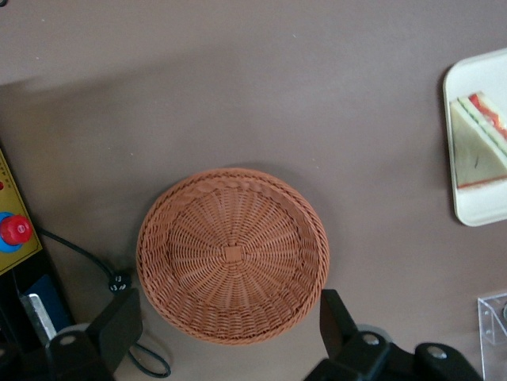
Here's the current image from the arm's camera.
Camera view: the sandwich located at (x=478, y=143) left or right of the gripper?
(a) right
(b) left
(a)
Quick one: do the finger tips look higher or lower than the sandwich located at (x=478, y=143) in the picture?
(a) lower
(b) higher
(a)
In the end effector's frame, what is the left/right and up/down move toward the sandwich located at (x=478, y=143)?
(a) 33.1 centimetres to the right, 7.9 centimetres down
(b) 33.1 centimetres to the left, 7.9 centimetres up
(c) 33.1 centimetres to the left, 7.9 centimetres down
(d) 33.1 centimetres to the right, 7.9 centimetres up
(d)
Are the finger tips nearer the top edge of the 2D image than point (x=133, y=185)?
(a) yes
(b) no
(b)
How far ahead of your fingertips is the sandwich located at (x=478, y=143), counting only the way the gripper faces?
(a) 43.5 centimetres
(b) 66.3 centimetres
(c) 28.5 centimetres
(c)
